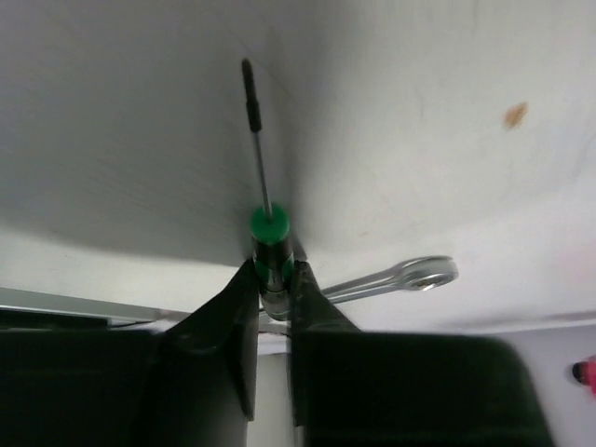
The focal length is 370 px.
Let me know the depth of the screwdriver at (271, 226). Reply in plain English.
The screwdriver at (271, 226) appears at a camera distance of 10.1cm.
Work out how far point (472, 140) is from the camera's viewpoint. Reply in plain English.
Point (472, 140) is at a depth of 7.1cm.
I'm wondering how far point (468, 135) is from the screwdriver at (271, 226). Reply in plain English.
The real-world distance between the screwdriver at (271, 226) and point (468, 135) is approximately 5.3cm.
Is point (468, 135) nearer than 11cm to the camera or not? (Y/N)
Y.
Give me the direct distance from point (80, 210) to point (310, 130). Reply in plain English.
The distance separating point (80, 210) and point (310, 130) is roughly 6.5cm.
